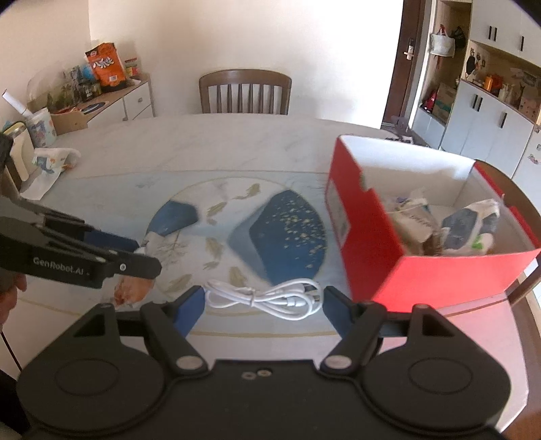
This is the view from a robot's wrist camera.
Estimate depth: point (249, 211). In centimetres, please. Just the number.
36.4
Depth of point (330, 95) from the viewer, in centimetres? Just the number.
117.4
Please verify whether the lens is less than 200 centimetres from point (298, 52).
Yes.
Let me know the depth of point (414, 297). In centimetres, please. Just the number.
21.7
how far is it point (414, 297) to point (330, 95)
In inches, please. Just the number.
49.6
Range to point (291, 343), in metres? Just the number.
0.230
